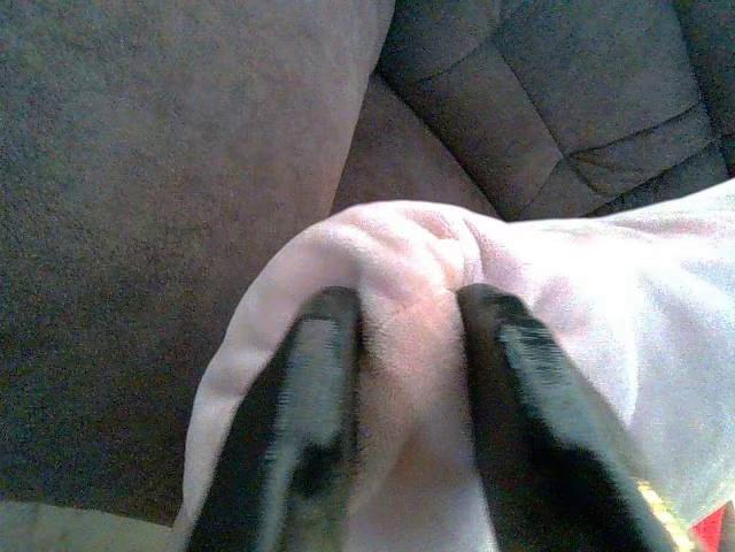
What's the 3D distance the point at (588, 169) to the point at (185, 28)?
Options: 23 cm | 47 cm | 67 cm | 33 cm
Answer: 67 cm
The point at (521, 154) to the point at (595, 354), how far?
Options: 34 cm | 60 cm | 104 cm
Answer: 60 cm
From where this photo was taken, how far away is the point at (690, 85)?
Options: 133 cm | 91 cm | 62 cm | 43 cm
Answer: 62 cm
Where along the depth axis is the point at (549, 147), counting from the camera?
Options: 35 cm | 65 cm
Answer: 65 cm
